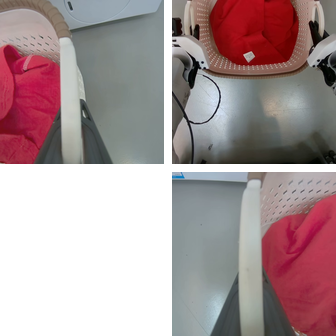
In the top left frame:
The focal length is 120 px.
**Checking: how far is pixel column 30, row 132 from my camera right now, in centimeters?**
15.2 centimeters

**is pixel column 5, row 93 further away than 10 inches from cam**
no

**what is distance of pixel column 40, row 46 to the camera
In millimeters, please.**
157 millimeters

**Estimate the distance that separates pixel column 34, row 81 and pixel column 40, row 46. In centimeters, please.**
5.0 centimeters

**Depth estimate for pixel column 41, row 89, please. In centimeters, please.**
15.5 centimeters

